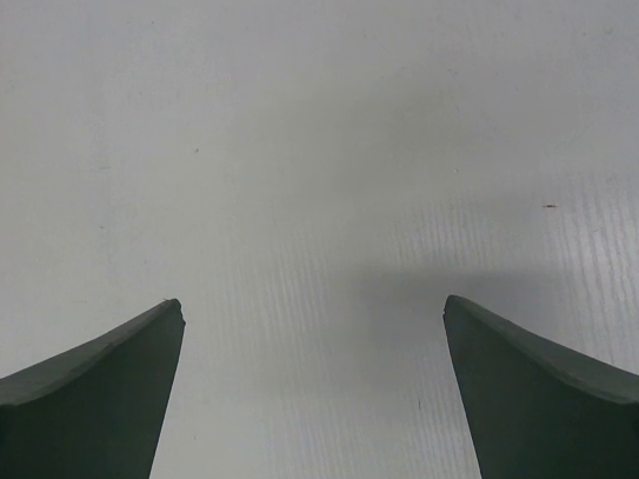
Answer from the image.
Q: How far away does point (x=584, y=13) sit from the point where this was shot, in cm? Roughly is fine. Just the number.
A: 22
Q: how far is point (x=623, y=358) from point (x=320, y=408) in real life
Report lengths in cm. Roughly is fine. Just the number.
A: 15
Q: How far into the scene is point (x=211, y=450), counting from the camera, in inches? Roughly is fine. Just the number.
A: 12
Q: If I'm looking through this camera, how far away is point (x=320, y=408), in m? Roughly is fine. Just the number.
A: 0.26
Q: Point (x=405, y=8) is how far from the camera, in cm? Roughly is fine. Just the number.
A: 25
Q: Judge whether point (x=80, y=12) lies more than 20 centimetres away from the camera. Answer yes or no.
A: Yes.
